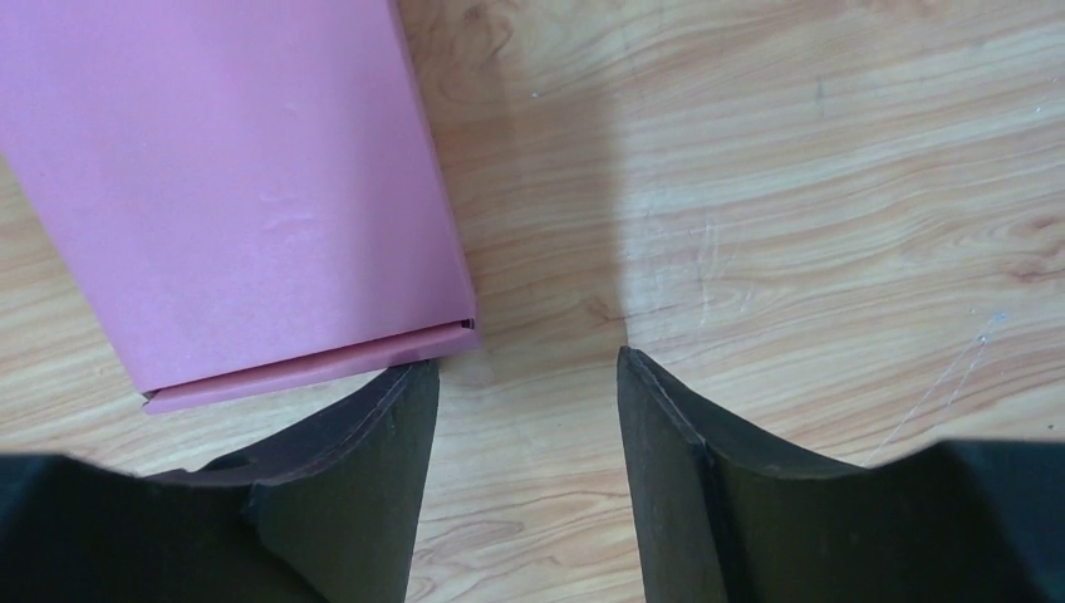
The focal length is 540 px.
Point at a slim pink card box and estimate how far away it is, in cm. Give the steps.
Position in the image: (216, 143)
Opposite edges: (40, 216), (428, 134)
Size in pixels = √((428 − 40)² + (216 − 134)²) = 397 px
Physical size ≈ 8.4 cm
Distance = focal length × physical size ÷ size in pixels = 540 × 8.4 ÷ 397 = 11.4 cm
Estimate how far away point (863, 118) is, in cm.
13.7
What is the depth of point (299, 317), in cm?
12.6
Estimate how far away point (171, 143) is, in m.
0.111
